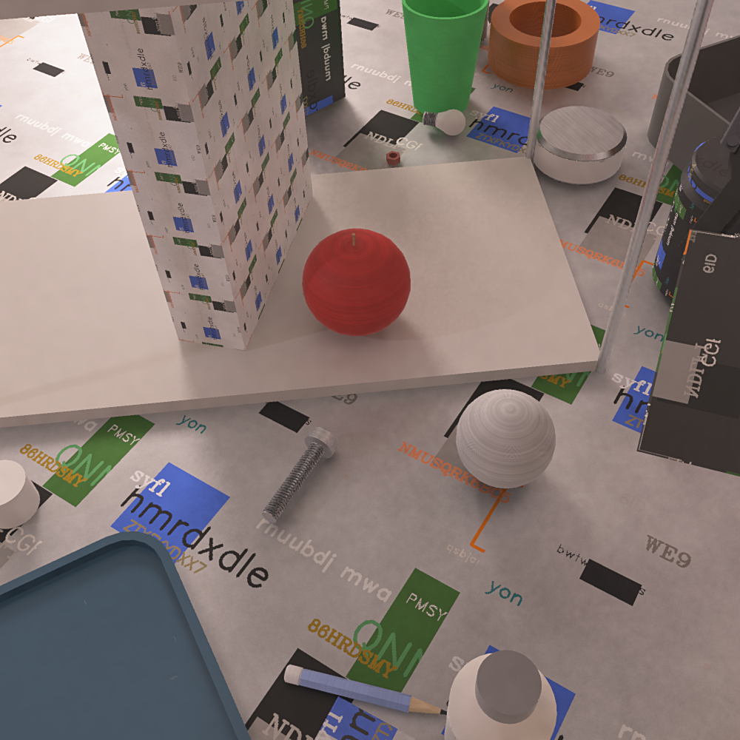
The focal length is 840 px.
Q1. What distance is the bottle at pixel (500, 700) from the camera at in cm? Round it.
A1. 38 cm

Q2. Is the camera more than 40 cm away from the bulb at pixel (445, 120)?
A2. yes

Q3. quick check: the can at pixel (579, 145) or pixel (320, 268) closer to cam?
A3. pixel (320, 268)

